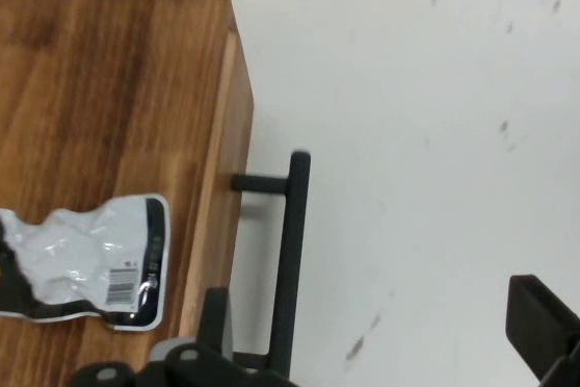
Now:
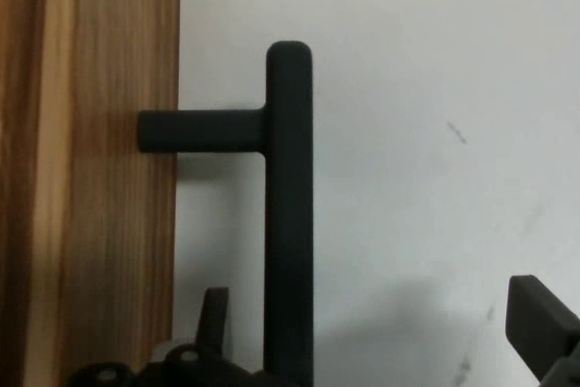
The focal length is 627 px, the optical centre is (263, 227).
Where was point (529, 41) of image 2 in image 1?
[421, 176]
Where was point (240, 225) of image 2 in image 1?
[268, 249]
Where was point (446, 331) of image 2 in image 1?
[366, 310]
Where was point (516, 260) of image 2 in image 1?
[404, 279]
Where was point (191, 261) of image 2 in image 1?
[241, 265]
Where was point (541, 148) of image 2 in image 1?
[421, 227]
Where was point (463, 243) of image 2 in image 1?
[379, 269]
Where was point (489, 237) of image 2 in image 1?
[392, 267]
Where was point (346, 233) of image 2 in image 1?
[321, 258]
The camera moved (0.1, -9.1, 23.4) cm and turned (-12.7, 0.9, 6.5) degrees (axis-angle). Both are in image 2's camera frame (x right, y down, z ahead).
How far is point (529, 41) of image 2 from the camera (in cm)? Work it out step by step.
In image 1: (421, 176)
Lens distortion: small
With the camera's turn undone = (421, 176) rotated by (12.7, -0.9, -6.5) degrees = (403, 14)
Shift in x = 403 - 529 = -126 px
Pixels from centre = 403 - 263 = 140 px
Depth = (focal length * move right - pixels from centre * move ahead) / shift = (627 * 0.1 - 140 * 23.4) / (-126) = (62.7 - 3276) / (-126) = -3213.3 / (-126) = 25.5 cm
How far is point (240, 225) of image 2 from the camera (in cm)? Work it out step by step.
In image 1: (268, 249)
Lens distortion: small
With the camera's turn undone = (268, 249) rotated by (12.7, -0.9, -6.5) degrees = (253, 109)
Shift in y = 109 - 225 = -116 px
Pixels from centre = 109 - 227 = -118 px
Depth = (focal length * move down - pixels from centre * move ahead) / shift = (627 * (-9.1) - (-118) * 23.4) / (-116) = (-5705.7 - (-2761.2)) / (-116) = -2944.5 / (-116) = 25.4 cm
